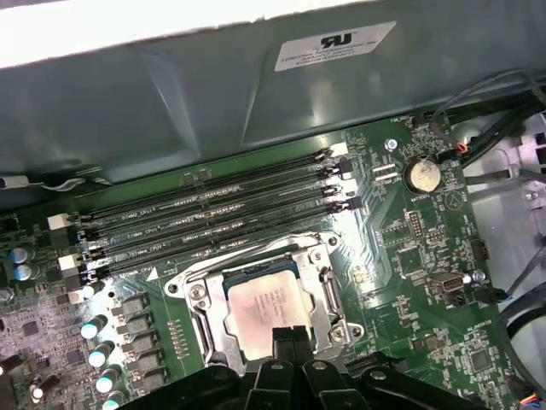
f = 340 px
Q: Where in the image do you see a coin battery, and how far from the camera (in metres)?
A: (419, 175), 0.203 m
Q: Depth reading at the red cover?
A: I can't tell, because I don't see any red cover.
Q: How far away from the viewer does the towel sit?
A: I don't see any towel in this image.
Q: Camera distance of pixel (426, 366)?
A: 0.207 m
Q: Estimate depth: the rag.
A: No rag in view, so I can't say.
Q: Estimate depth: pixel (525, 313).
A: 0.226 m
